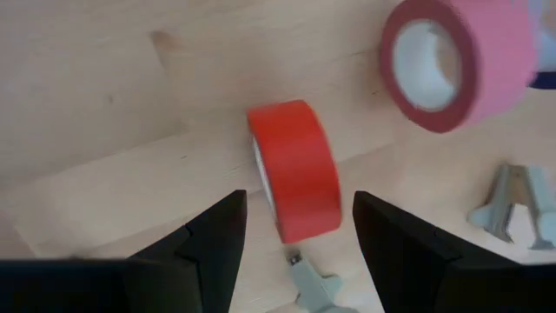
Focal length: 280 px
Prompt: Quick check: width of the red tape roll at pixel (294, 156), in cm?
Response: From the image, the width of the red tape roll at pixel (294, 156) is estimated at 2.6 centimeters.

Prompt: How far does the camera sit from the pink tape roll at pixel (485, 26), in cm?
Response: From the lens, the pink tape roll at pixel (485, 26) is about 9.6 centimeters away.

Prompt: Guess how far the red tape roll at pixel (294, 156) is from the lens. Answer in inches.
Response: The camera is separated from the red tape roll at pixel (294, 156) by 3.9 inches.

